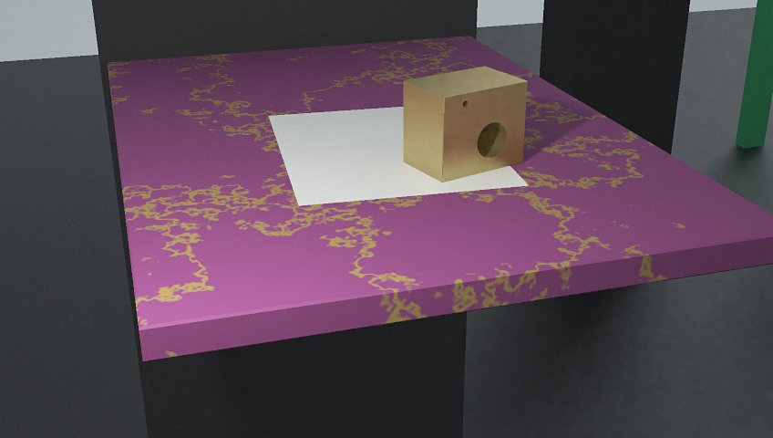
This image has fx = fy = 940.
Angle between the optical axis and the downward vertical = 66°
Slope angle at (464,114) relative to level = 90°
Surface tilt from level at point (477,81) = 0°
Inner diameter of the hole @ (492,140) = 3.7 cm
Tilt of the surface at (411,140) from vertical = 0°
